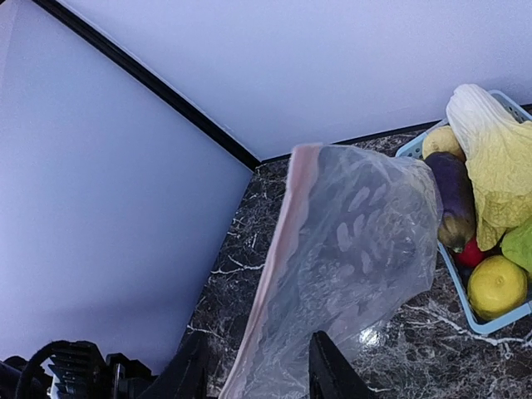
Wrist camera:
closer to TCP (the food @ (497, 283)/the light blue basket @ (411, 149)): food
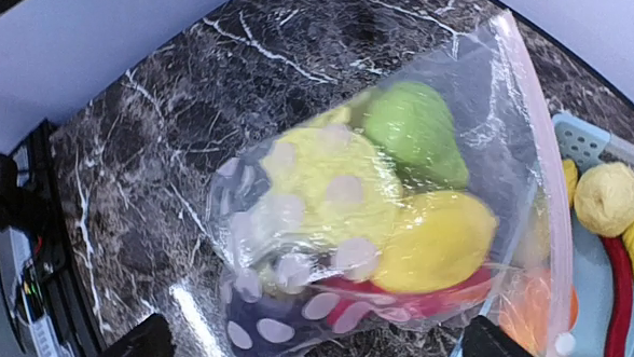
closer to TCP (the red pepper @ (622, 275)/the yellow fruit @ (610, 195)): yellow fruit
